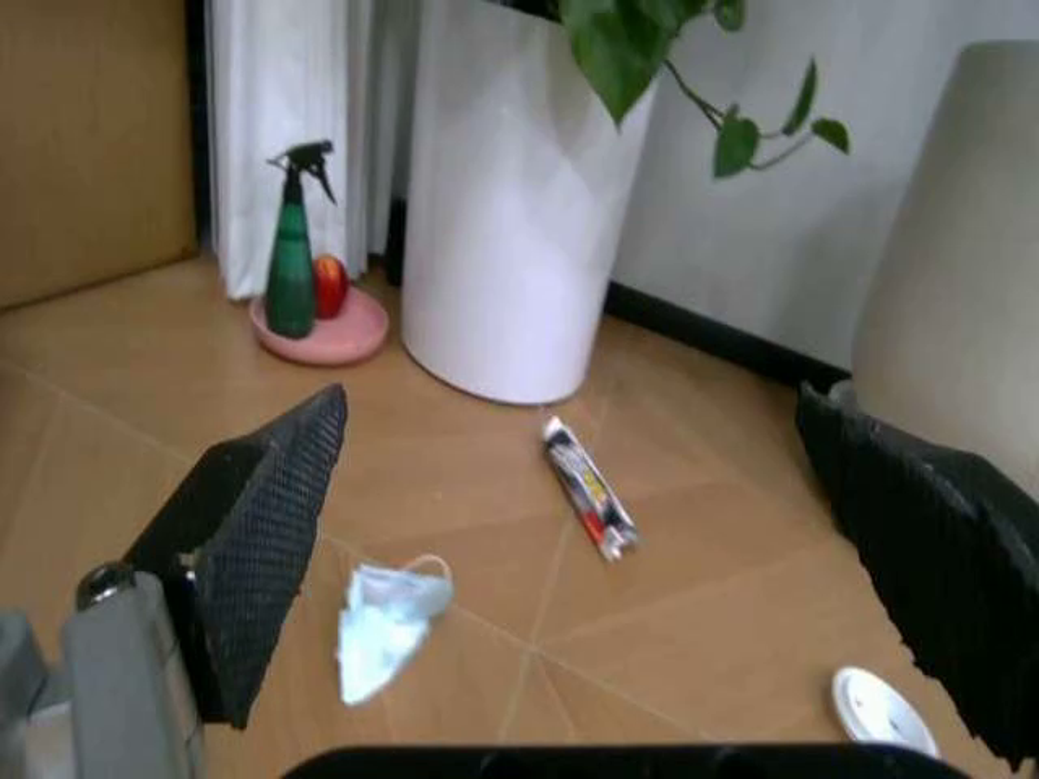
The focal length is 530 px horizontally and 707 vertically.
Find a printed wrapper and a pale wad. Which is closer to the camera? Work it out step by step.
Printed wrapper: pixel (588, 490), depth ≈ 67.1 cm
Pale wad: pixel (390, 615), depth ≈ 47.5 cm
Depths: 47.5 < 67.1
Closer: pale wad
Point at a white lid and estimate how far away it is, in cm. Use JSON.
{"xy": [879, 710], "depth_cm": 53.1}
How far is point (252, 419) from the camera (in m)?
0.678
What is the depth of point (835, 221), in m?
1.067
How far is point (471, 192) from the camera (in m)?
0.737
